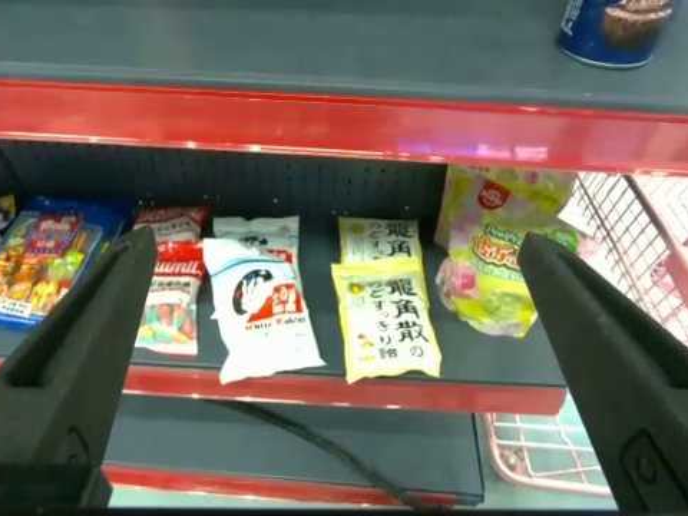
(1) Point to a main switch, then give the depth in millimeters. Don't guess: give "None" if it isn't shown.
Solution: None
(2) distance from camera to the red edge strip at pixel x=207, y=116 in millimeters? Answer in a sentence. Don't guess: give "None" if it isn't shown.
Solution: Relative to the camera, the red edge strip at pixel x=207, y=116 sits at a depth of 310 mm.
(3) Taking depth into account, what's the distance between pixel x=162, y=199 and pixel x=313, y=93 in millimeters? Answer in a sentence.
Solution: The direct distance between pixel x=162, y=199 and pixel x=313, y=93 works out to 516 mm.
(4) How much more distant from the viewpoint is pixel x=228, y=443 than pixel x=91, y=135 in millimeters? Answer in a sentence.
Solution: The depth of pixel x=228, y=443 exceeds that of pixel x=91, y=135 by 566 mm.
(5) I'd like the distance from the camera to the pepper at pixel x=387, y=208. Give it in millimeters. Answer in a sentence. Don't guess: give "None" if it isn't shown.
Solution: None
